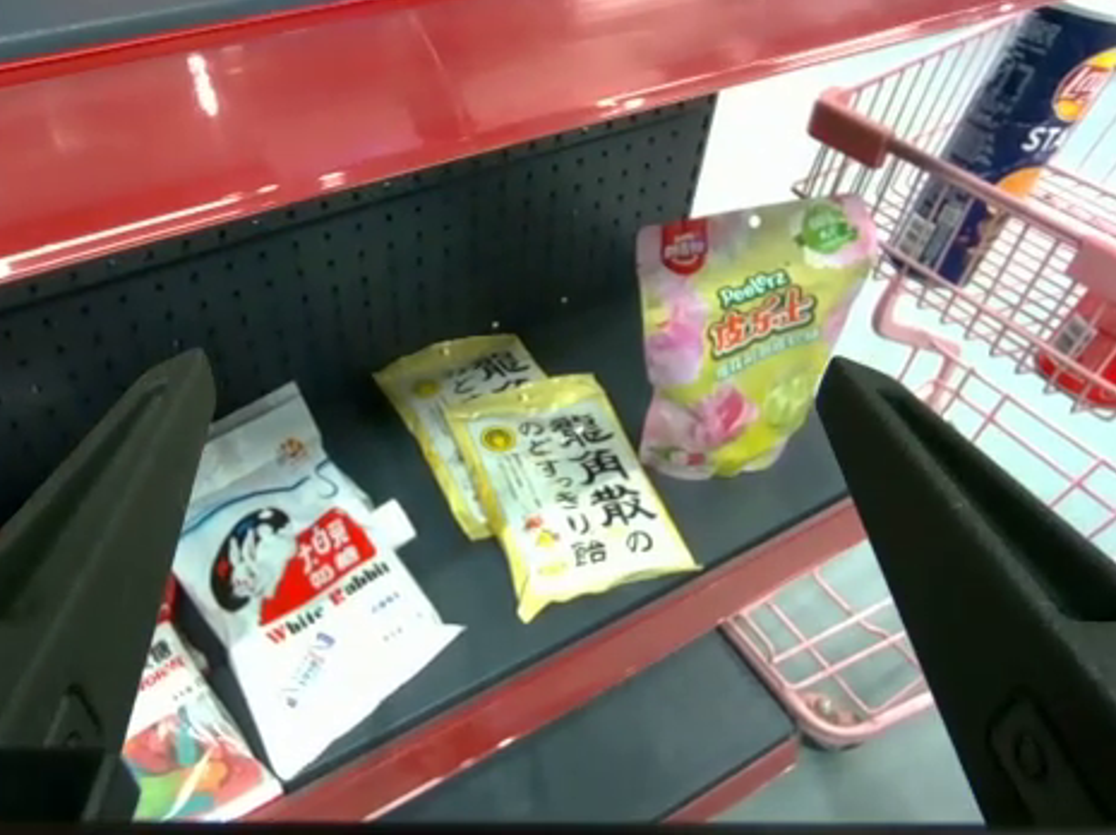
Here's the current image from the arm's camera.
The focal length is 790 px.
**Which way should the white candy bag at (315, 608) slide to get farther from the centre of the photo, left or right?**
Left

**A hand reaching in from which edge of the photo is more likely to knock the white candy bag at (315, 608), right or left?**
Left

